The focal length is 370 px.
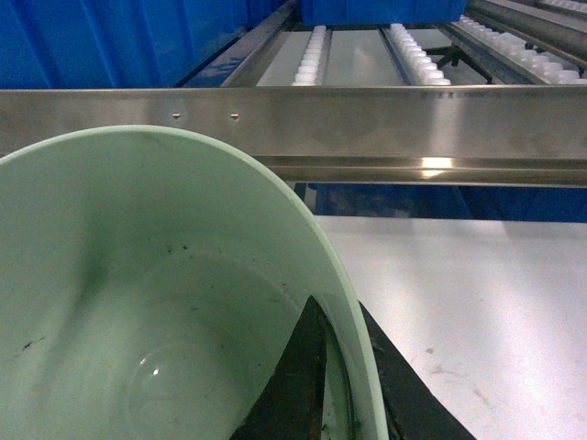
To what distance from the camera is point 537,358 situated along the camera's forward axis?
33.1 cm

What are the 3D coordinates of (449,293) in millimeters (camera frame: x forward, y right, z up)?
(386, 156, -71)

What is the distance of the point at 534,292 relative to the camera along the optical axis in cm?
38.1

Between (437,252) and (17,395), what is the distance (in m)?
0.40

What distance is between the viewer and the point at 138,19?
325 mm

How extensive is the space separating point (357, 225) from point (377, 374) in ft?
1.30

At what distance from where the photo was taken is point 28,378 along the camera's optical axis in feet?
0.35

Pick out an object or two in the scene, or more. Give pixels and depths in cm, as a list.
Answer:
- green bowl (156, 302): 11.8 cm

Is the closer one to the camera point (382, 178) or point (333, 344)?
point (333, 344)

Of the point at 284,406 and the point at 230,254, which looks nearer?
the point at 284,406

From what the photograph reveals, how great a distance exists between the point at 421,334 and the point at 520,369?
0.287ft

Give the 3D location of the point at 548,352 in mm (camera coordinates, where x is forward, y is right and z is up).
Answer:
(335, 227, -116)

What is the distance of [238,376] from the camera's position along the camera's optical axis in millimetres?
111

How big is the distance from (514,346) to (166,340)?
33.7cm

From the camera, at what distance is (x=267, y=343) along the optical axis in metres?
0.11

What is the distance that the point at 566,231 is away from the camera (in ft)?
1.44

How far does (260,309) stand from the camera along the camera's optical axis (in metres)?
0.11

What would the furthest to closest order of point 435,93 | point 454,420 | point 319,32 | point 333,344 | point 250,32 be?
point 319,32
point 250,32
point 435,93
point 333,344
point 454,420
